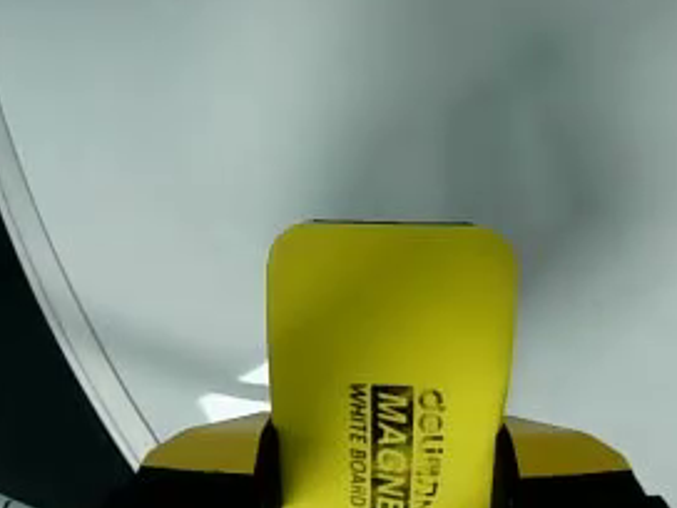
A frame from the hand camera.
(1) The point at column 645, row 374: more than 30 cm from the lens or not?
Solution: No
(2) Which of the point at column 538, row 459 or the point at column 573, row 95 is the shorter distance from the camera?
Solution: The point at column 538, row 459
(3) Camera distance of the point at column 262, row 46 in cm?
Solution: Roughly 16.2 cm
